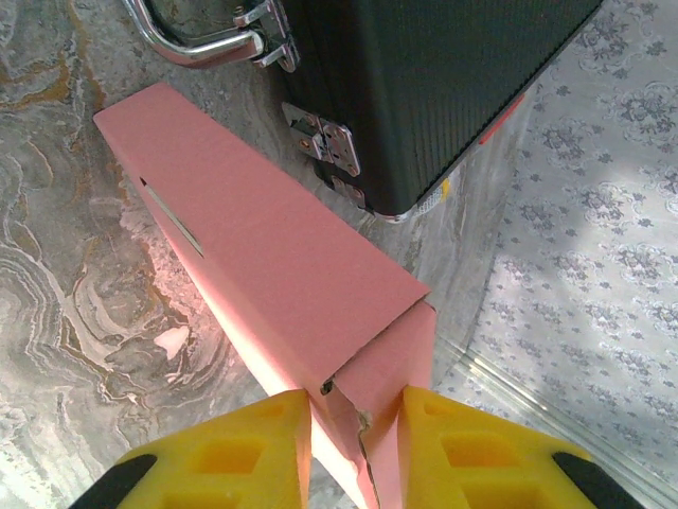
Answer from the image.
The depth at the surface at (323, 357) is 8 cm.
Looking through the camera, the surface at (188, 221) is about 10 cm away.
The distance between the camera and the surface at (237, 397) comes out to 30 cm.
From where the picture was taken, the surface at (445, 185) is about 25 cm away.
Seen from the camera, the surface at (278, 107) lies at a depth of 20 cm.
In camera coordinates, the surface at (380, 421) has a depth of 8 cm.
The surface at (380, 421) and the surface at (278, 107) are 16 cm apart.
